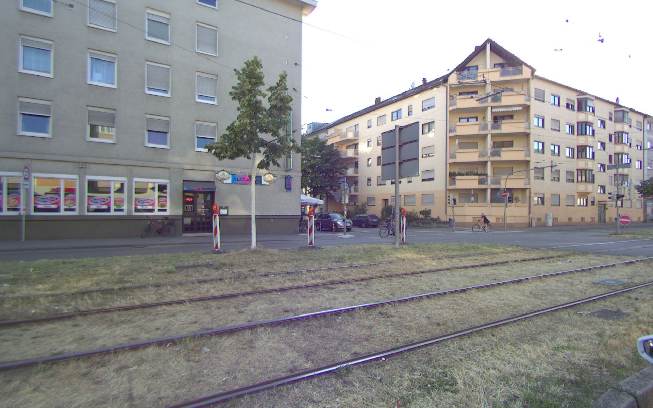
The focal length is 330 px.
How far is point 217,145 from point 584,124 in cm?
4796

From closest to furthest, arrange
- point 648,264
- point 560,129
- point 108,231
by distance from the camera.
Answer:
point 648,264
point 108,231
point 560,129

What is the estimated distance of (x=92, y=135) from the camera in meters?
16.6

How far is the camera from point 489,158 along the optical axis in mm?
35711

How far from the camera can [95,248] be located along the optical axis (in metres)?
12.7

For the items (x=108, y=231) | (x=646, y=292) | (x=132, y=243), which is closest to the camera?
(x=646, y=292)

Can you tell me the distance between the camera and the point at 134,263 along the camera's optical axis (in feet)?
25.2

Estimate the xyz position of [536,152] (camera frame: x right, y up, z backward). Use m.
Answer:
(23.01, 5.76, -37.09)

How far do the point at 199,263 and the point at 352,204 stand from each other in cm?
3903

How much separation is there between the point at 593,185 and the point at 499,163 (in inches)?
672

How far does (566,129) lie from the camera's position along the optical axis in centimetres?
4077

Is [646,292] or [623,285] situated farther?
[623,285]

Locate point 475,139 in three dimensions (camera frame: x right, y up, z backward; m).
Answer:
(16.35, 7.19, -37.44)

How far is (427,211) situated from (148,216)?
91.8 feet

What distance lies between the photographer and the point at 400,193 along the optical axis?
43842 millimetres

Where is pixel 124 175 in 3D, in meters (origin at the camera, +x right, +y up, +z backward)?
(-10.52, 1.52, -17.24)

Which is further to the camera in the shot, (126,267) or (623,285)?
(126,267)

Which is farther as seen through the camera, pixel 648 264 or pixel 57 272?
pixel 648 264

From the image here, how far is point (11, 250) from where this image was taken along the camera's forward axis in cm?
1175

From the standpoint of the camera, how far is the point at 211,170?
1947cm

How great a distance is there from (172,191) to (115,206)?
2.76m

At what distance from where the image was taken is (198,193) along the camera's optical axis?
71.9ft

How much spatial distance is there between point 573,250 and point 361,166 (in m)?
40.5
